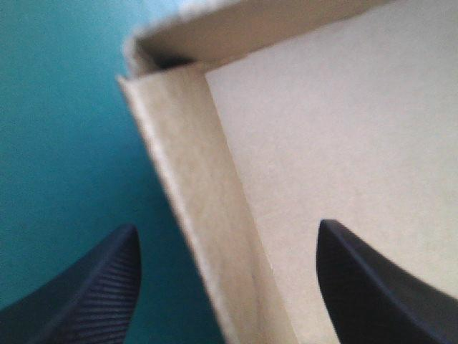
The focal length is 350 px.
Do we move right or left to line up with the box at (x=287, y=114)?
For the box at (x=287, y=114), it's right.
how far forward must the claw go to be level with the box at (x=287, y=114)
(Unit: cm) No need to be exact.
That'd be 8 centimetres.
